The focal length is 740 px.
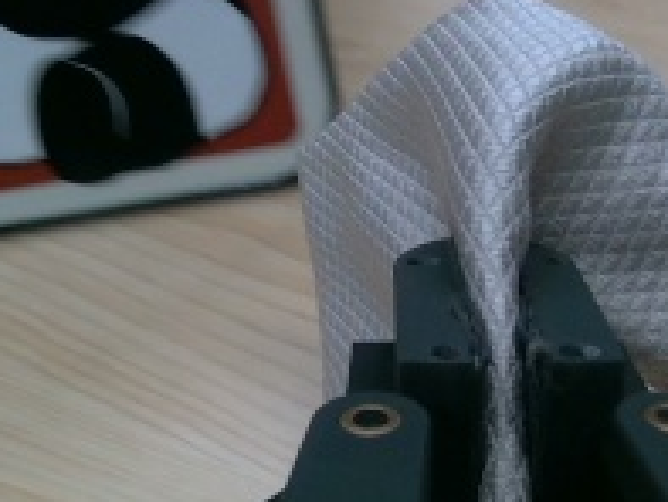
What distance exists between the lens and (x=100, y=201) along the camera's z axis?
257mm

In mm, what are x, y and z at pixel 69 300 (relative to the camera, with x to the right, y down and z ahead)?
(-81, 15, 239)

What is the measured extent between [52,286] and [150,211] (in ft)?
0.130

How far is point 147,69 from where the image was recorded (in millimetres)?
237

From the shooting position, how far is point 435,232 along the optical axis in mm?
110

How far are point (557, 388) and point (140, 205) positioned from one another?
0.685 ft

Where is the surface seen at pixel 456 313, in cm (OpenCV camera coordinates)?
(1.5, 0.7, 8.6)

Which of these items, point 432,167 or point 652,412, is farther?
point 432,167

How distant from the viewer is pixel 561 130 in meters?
0.099

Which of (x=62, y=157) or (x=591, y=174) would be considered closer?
(x=591, y=174)

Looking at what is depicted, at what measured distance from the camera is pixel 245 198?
0.257 m

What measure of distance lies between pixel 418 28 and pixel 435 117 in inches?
8.58

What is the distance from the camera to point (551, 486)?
0.076 metres

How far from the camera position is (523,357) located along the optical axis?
0.083 m

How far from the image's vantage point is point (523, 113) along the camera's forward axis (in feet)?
0.305

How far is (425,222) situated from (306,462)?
2.18 inches
